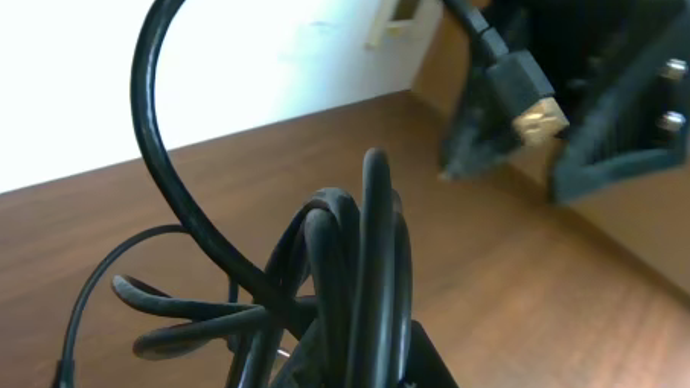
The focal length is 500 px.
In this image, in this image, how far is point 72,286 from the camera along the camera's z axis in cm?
54.4

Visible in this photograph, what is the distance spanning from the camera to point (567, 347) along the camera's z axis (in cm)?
69.3

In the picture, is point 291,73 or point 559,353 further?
point 291,73

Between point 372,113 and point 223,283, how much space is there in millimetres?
545

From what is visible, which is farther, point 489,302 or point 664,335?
point 664,335

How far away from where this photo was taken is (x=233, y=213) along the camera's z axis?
0.692 m

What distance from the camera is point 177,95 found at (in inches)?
27.25

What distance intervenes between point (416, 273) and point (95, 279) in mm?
407

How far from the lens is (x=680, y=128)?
0.556 ft

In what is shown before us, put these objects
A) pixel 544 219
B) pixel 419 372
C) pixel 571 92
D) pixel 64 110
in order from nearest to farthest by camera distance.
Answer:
pixel 419 372
pixel 571 92
pixel 64 110
pixel 544 219

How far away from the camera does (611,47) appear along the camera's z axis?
6.22 inches

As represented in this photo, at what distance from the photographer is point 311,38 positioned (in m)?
0.808

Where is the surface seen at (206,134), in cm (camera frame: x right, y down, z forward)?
(-21.6, -9.4, 78.7)

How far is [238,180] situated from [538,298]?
1.611 feet

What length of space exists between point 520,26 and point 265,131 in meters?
0.694

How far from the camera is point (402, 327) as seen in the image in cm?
8.2

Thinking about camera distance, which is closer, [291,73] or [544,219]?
[291,73]

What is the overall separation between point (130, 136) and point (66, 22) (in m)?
0.187

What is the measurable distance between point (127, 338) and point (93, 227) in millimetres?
160

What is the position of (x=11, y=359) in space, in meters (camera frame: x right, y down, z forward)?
(-0.303, 0.151, 0.473)

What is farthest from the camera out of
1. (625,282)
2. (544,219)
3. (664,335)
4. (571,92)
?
(544,219)

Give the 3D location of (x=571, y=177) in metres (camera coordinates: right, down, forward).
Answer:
(0.072, -0.005, 0.152)

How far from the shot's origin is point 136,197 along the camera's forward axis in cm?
66.3
